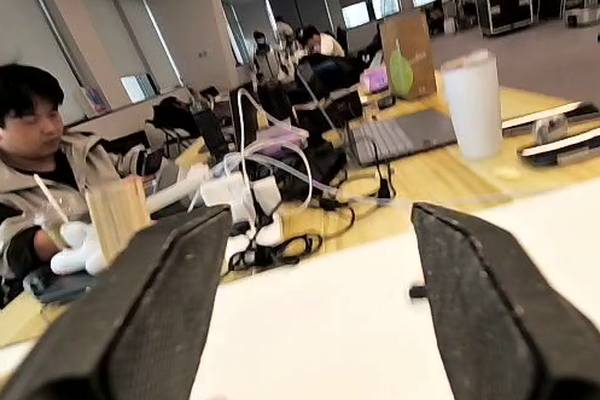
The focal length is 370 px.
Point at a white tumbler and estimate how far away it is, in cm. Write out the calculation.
Pixel: (470, 77)
Edges: (467, 56), (482, 158)
Span in pixels = √((482 - 467)² + (158 - 56)²) = 103 px
Physical span ≈ 17.8 cm
Depth = focal length × physical span / span in pixels = 370 × 17.8 / 103 = 63.9 cm
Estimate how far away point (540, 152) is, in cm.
57.4
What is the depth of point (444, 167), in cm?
66.4
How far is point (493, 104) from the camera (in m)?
0.62
